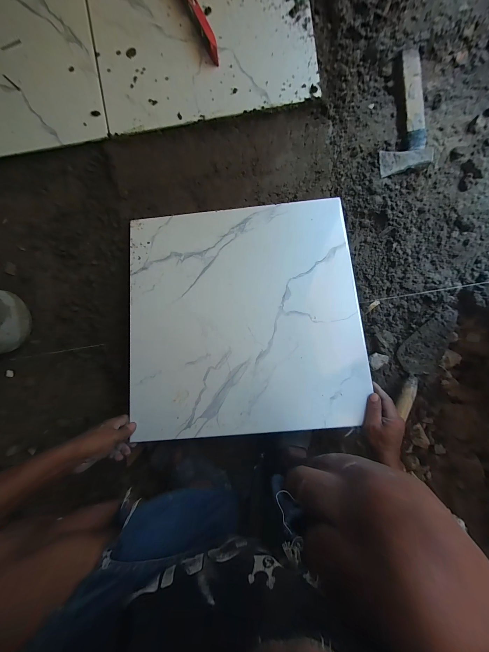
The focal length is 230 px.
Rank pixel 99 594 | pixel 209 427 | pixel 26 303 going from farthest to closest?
pixel 26 303, pixel 209 427, pixel 99 594

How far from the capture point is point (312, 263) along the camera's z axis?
499 millimetres

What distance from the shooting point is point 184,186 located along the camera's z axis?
54.2 cm

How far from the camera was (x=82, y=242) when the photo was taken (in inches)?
22.45

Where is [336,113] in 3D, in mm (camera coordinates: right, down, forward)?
(216, -499, 530)

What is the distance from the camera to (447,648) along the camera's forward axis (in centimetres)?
13.1

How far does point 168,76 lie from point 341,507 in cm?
86.1

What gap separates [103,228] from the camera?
562 mm

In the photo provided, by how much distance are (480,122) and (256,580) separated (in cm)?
92.1

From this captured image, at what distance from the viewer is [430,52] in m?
0.52

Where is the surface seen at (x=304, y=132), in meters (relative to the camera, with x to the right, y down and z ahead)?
(0.141, -0.454, 0.528)

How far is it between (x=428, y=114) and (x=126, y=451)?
3.222ft

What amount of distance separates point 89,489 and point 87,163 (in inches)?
34.61

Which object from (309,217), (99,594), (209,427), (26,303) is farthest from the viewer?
(26,303)

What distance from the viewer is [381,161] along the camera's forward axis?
1.714 ft

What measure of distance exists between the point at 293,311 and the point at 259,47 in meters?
0.61

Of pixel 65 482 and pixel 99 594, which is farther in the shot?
pixel 65 482

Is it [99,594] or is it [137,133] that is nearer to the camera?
[99,594]

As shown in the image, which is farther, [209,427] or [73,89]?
[73,89]

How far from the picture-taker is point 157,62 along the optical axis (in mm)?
526

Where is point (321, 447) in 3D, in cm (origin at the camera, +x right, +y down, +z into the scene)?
(18.9, 29.6, 54.9)

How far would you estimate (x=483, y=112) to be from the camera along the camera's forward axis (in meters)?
0.51

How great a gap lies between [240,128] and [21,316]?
0.70 metres
